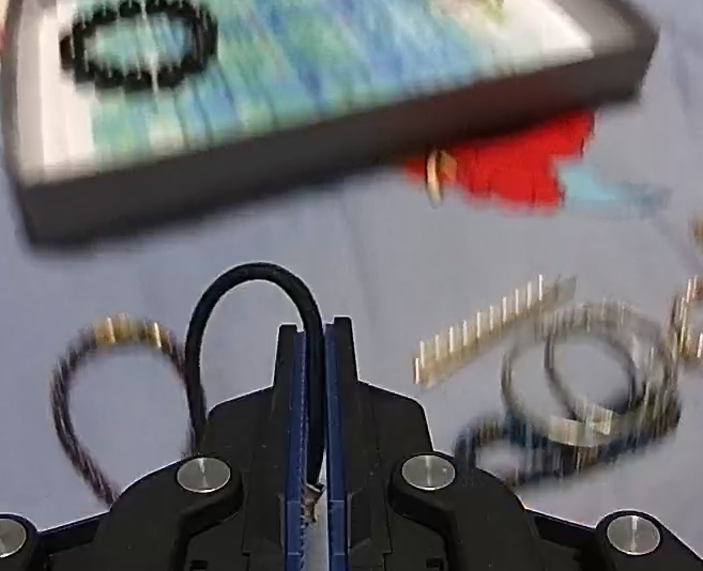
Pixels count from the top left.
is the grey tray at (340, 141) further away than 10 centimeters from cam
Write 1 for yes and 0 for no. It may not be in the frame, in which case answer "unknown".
1
